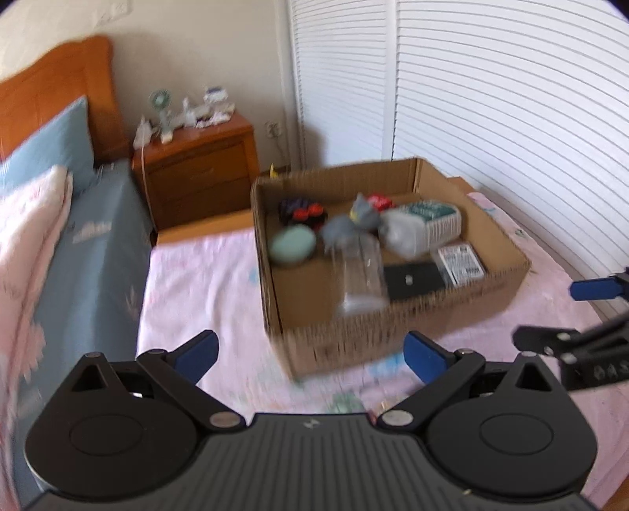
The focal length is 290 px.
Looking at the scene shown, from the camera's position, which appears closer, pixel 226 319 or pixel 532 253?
pixel 226 319

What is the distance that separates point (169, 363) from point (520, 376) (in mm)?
117

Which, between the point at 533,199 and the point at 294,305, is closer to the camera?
the point at 294,305

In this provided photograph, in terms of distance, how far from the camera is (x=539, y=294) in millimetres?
283

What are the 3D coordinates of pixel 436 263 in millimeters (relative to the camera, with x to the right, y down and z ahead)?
(137, 0, 305)

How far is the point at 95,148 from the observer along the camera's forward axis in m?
0.871

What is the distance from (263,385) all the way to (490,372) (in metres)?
0.211

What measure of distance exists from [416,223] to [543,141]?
360mm

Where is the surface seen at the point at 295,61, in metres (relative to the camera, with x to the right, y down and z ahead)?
(-0.080, -0.978, 1.167)

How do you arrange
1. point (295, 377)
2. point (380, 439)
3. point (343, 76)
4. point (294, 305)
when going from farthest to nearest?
1. point (343, 76)
2. point (294, 305)
3. point (295, 377)
4. point (380, 439)

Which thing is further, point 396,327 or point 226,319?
point 226,319

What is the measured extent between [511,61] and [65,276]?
1.019m

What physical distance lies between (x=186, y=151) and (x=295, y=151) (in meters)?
0.723

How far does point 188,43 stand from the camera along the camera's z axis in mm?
934

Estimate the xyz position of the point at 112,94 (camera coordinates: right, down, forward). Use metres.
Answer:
(-0.779, -0.662, 0.800)

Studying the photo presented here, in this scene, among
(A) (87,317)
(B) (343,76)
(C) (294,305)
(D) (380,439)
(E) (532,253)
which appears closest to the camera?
(D) (380,439)

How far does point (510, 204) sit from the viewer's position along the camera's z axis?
1.626 ft

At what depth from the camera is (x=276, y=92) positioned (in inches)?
50.60

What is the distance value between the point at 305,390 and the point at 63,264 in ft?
2.198

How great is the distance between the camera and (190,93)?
43.08 inches

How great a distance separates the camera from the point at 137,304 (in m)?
0.636

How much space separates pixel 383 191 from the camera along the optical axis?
0.422m

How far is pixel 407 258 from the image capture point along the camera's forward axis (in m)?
0.306
